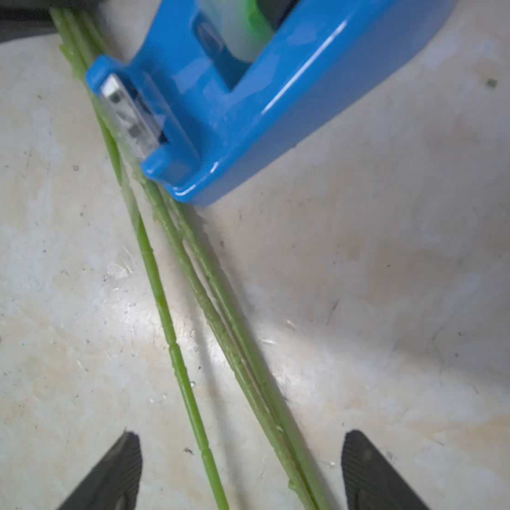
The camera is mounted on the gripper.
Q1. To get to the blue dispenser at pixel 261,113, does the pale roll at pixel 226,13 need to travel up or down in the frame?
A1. Down.

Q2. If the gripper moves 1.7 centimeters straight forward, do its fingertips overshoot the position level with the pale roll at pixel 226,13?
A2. No.

